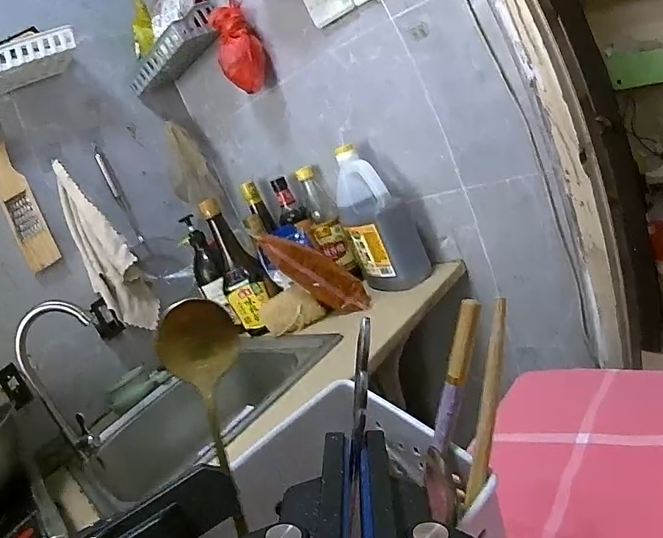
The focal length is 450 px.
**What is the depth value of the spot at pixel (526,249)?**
66.2 centimeters

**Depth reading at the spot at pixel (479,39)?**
55.7 centimeters

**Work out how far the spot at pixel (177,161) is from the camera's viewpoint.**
96.5 centimeters

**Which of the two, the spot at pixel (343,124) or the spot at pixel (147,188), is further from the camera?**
the spot at pixel (147,188)

